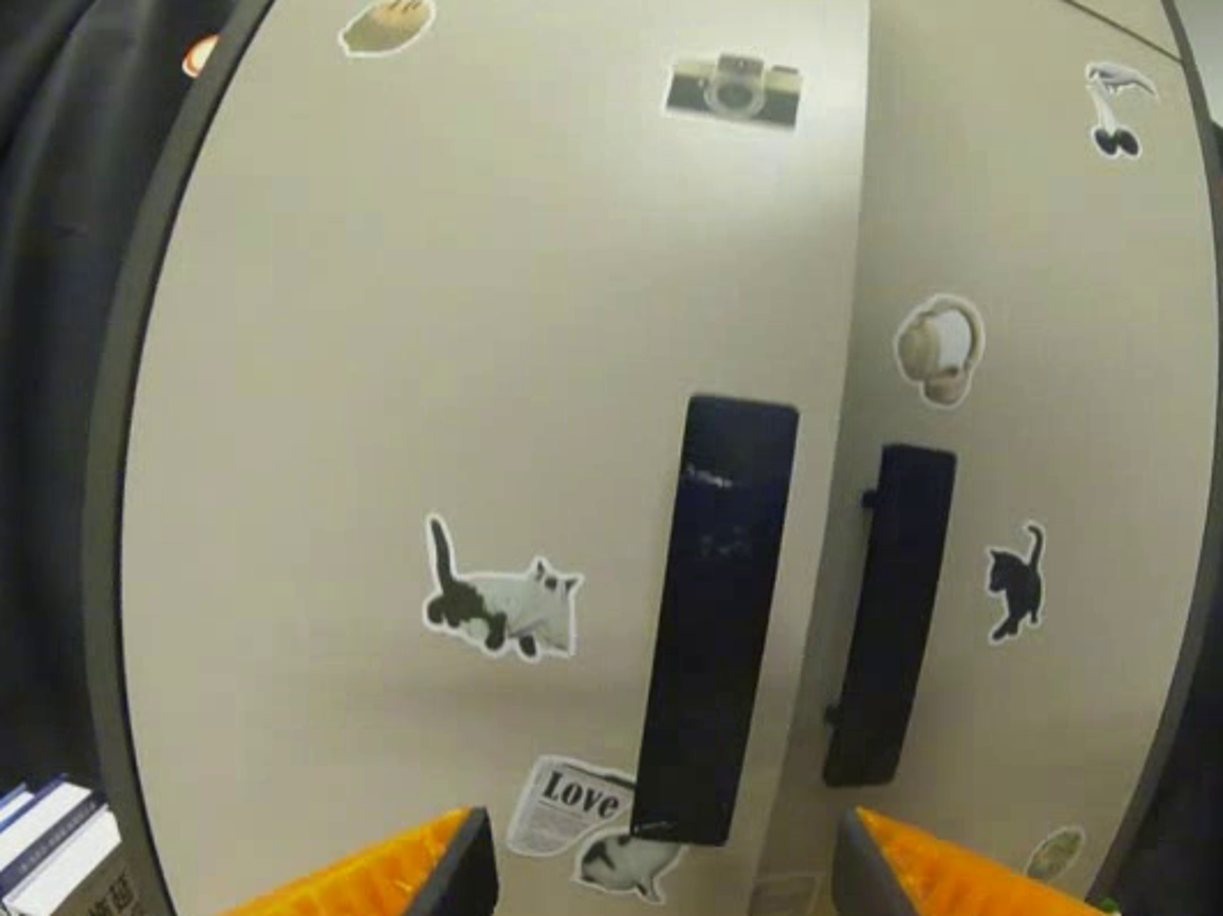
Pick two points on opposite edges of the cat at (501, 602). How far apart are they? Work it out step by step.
Real span ~ 4.4 cm
Edge pixels: (430, 574), (578, 633)
Apparent span = sqrt((578 - 430)**2 + (633 - 574)**2) = 159 px
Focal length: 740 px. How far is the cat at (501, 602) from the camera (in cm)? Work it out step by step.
Distance = focal length * real span / apparent span = 740 * 4.4 / 159 = 20.5 cm
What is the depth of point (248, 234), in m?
0.177
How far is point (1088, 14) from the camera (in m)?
0.265
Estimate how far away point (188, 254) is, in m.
0.174
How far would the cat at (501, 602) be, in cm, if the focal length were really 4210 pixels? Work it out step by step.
Distance = focal length * real span / apparent span = 4210 * 4.4 / 159 = 116.5 cm
